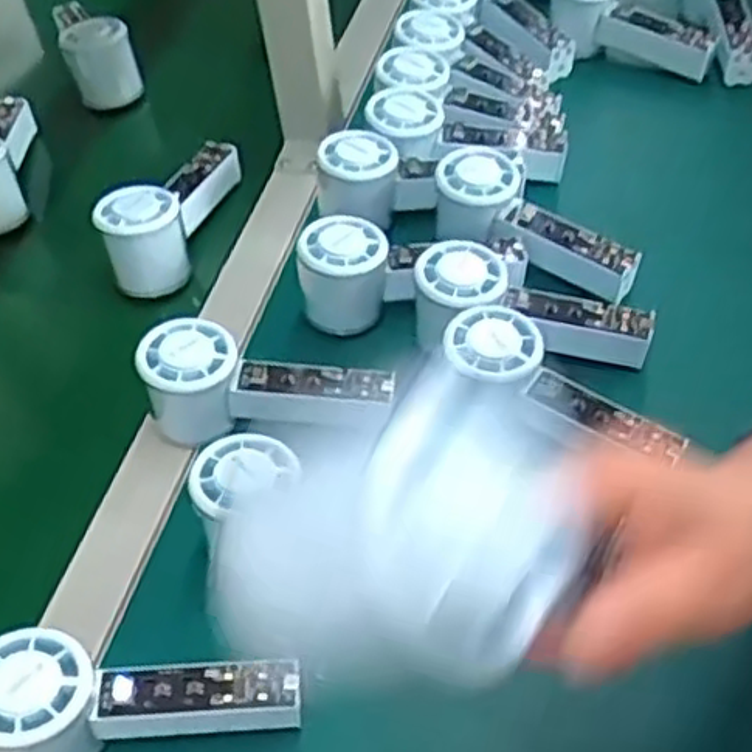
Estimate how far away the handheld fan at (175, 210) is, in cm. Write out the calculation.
Opposite edges: (93, 226), (238, 150)
Actual size ≈ 12.2 cm
Size in the image = √((238 - 93)² + (226 - 150)²) = 164 px
Focal length ≈ 930 px
Distance = focal length · actual size / size in the image = 930 · 12.2 / 164 = 69.2 cm
